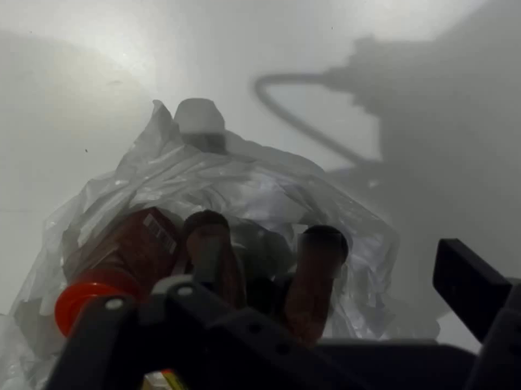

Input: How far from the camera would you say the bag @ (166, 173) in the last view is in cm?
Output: 27.0 cm
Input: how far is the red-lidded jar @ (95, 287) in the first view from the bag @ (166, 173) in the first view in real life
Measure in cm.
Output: 9.7 cm
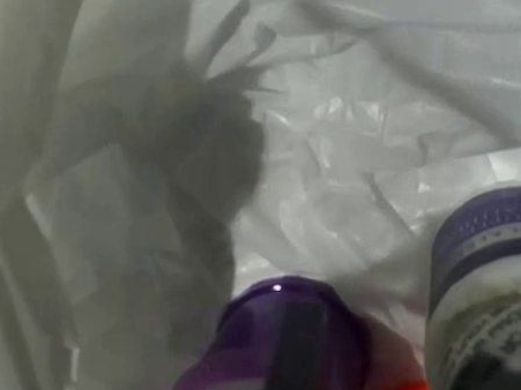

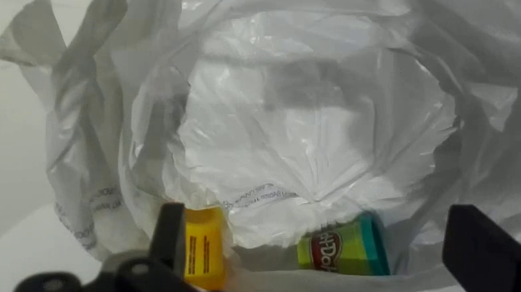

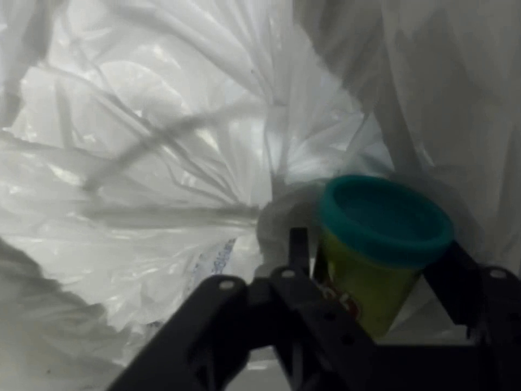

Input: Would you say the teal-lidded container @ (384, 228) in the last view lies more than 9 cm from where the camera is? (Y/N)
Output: Y
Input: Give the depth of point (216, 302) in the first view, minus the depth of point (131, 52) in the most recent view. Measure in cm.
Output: -4.0 cm
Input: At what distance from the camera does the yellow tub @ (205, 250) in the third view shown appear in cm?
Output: 32.1 cm
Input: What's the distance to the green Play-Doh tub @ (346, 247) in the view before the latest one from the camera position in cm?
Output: 33.5 cm
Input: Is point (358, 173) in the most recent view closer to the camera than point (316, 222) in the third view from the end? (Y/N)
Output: Y
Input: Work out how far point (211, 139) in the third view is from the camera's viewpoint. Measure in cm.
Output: 31.0 cm
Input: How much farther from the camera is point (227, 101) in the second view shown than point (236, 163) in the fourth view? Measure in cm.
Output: 6.1 cm
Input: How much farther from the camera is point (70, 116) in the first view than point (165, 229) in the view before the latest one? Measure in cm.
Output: 14.4 cm
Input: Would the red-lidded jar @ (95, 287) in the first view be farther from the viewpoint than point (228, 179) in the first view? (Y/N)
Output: N
